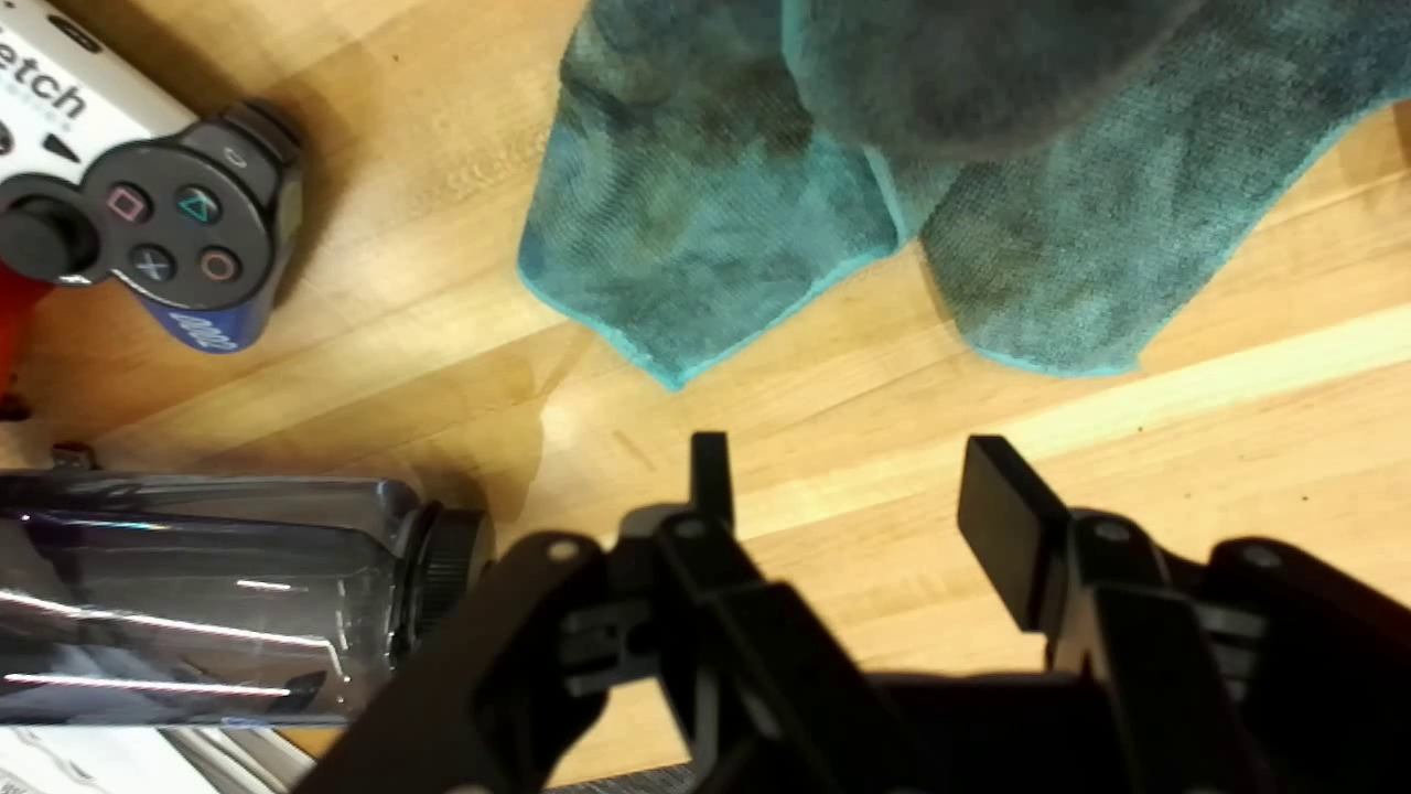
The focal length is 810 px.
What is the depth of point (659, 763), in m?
0.472
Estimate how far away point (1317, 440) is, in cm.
30.9
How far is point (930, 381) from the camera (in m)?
0.295
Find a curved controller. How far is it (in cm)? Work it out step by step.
Location: (182, 221)
Edge pixels: (81, 285), (161, 90)
Size in pixels = sqrt((161 - 81)^2 + (285 - 90)^2) = 211 px
Physical size ≈ 5.6 cm
Depth = focal length * physical size / size in pixels = 810 * 5.6 / 211 = 21.5 cm
